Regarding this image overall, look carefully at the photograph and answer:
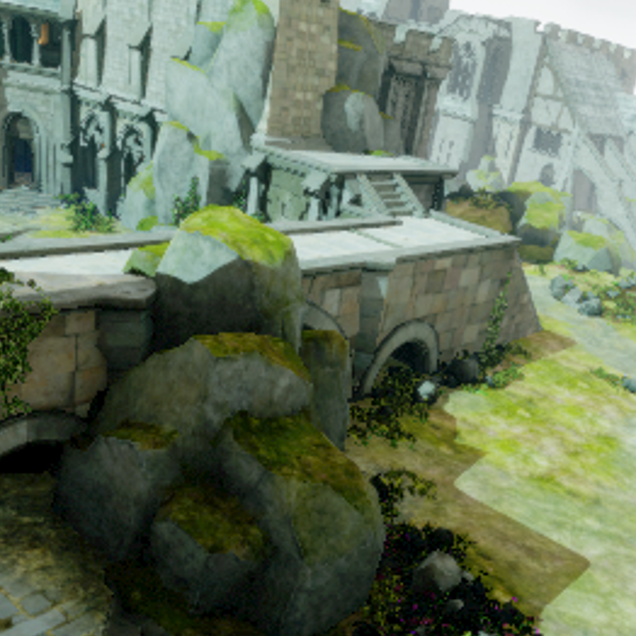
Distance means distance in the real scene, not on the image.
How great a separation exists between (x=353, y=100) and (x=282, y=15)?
482 cm

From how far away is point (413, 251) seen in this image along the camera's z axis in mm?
26632

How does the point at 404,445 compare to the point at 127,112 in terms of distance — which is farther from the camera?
the point at 127,112

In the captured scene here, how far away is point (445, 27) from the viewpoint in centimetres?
7519

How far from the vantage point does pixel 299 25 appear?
34848 mm

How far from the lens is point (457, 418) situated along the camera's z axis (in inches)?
1032

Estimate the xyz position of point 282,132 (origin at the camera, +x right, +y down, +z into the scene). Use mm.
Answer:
(-1357, -7539, 35393)

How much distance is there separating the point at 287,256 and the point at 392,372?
10.9 meters

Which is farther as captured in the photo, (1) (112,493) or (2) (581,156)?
(2) (581,156)

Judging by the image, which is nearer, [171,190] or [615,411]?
[615,411]

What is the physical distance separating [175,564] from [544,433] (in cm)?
1531

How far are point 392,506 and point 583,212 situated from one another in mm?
59229

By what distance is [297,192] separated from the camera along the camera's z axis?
3358 cm

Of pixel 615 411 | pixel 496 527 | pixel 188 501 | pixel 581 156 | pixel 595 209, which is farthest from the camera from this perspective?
pixel 595 209

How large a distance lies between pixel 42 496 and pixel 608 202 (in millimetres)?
61878

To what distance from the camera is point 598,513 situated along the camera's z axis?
2130 cm

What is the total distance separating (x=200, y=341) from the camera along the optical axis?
1640 centimetres

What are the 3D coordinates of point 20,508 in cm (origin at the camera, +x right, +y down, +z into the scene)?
(-694, 454, 1817)

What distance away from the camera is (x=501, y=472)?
22.9 metres

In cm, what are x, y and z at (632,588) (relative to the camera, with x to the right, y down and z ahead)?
(783, 669, 1795)

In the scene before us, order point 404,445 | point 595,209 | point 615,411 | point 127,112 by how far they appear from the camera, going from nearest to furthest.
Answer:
point 404,445 < point 615,411 < point 127,112 < point 595,209

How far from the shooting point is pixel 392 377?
2825 cm

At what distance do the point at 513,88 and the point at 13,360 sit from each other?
65.9 m
